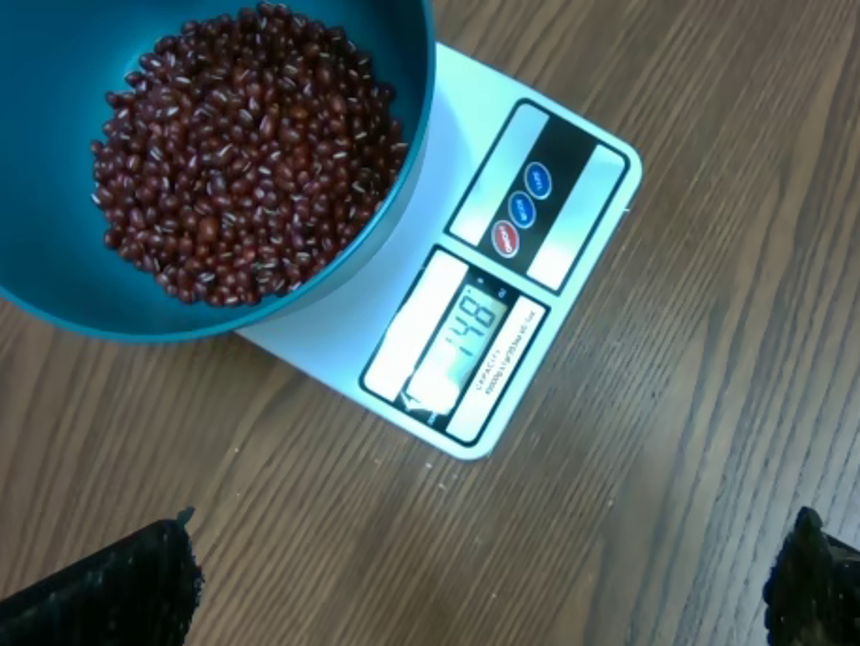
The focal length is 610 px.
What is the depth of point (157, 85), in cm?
23.4
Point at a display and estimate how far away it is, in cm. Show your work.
Pixel: (475, 319)
Endpoints: (424, 408), (487, 294)
Size in pixels = sqrt((487 - 424)^2 + (408 - 294)^2) = 130 px
True size ≈ 5.4 cm
Distance from the camera = focal length * true size / size in pixels = 610 * 5.4 / 130 = 25.3 cm
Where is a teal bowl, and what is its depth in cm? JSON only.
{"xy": [14, 64], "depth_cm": 21.3}
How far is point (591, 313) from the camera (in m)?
0.27
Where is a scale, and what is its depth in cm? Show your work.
Pixel: (437, 326)
Endpoints: (359, 402), (537, 94)
Size in pixels = sqrt((537 - 359)^2 + (402 - 94)^2) = 356 px
True size ≈ 15.1 cm
Distance from the camera = focal length * true size / size in pixels = 610 * 15.1 / 356 = 25.9 cm
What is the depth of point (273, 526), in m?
0.27
